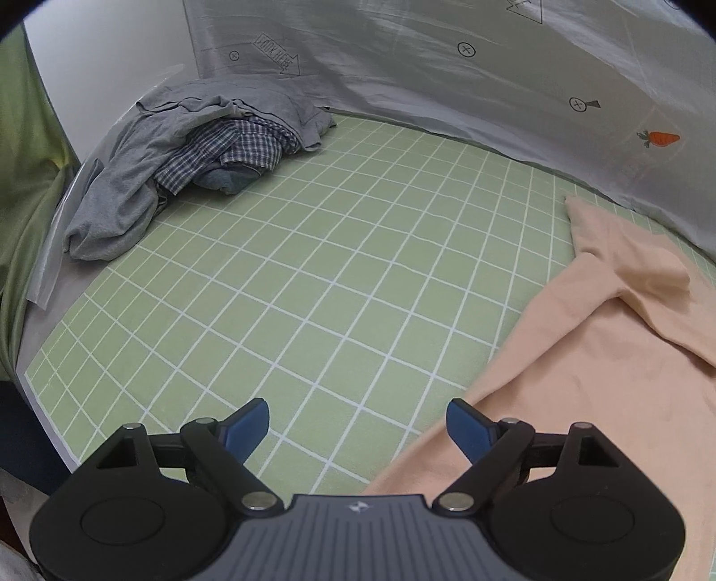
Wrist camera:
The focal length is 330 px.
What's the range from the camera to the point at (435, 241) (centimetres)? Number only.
33.7
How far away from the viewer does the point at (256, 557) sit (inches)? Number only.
1.8
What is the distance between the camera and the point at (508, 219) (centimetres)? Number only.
36.0
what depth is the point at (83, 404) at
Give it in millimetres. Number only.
237
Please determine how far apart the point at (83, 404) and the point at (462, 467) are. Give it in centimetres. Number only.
34.1
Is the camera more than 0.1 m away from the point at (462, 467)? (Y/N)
Y.
